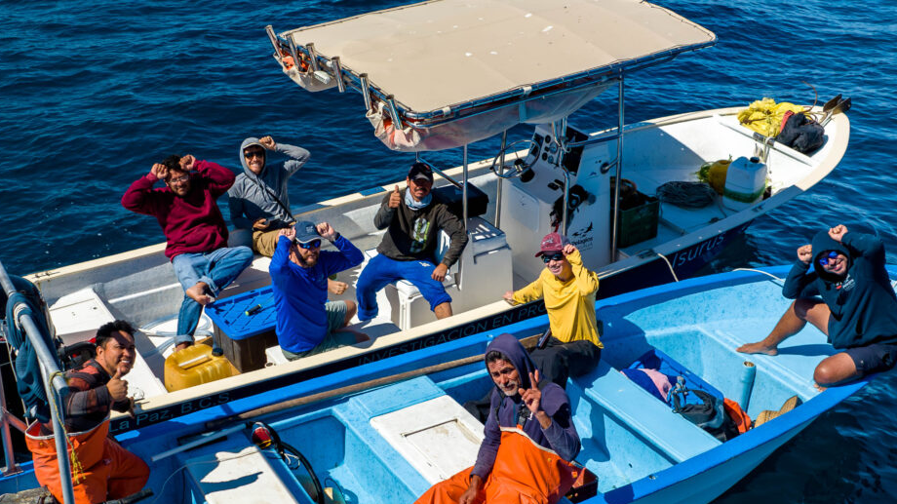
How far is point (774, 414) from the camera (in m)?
7.285
